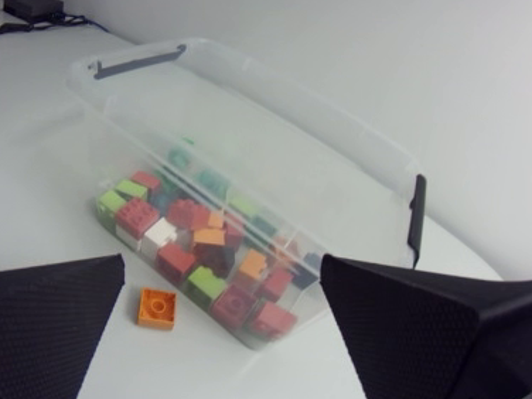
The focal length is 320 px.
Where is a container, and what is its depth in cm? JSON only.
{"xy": [225, 149], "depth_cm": 38.2}
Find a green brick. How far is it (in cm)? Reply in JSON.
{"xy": [205, 286], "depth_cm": 26.5}
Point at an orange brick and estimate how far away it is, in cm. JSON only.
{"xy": [159, 300], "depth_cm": 27.0}
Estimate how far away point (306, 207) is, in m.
0.356
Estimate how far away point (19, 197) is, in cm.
32.3
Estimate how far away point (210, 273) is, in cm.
25.0
